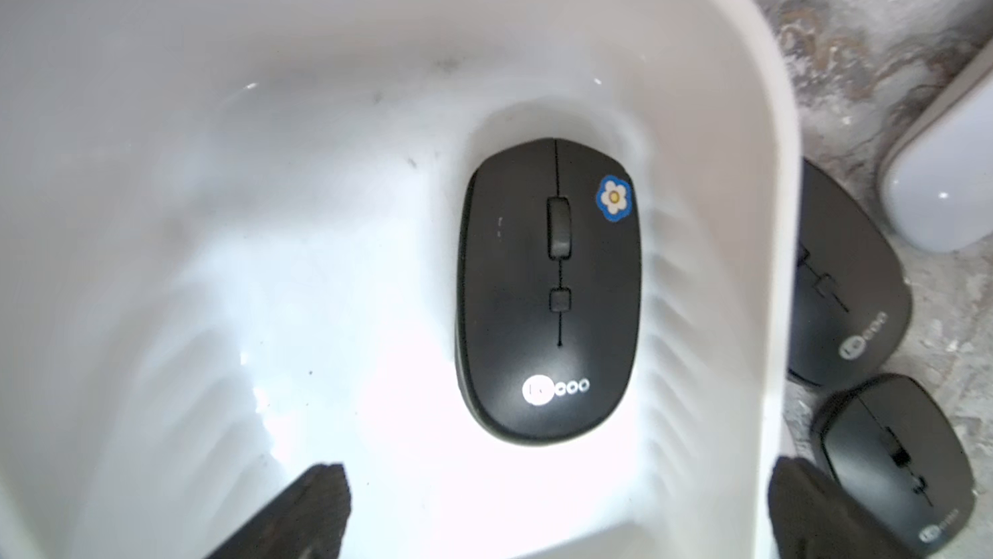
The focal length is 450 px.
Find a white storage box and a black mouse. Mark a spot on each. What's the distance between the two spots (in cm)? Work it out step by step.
White storage box: at (223, 96), depth ≈ 12.3 cm
Black mouse: at (549, 250), depth ≈ 13.0 cm
Difference across the image ≈ 9.7 cm
Depth difference = 13.0 - 12.3 = 0.7 cm
Straight-line distance = √(difference across the image² + depth difference²) = √(9.7² + 0.7²) = 9.7 cm
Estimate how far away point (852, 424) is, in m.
0.194
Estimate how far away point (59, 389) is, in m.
0.101
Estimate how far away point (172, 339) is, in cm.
12.9
